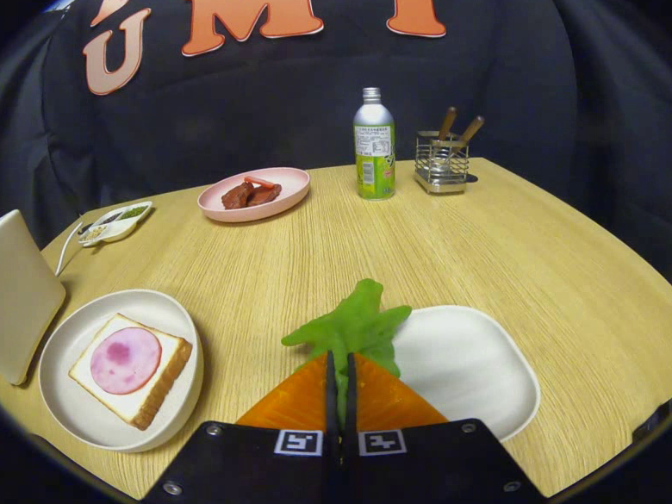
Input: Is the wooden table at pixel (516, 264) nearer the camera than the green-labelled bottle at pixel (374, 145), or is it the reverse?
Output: wooden table
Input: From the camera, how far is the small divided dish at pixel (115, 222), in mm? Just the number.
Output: 451
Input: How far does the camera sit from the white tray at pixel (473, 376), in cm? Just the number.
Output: 15.2
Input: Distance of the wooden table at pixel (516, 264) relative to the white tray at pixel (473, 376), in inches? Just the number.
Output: 6.5
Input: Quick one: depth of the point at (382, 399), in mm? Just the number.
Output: 96
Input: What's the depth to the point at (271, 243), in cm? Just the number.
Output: 36.7
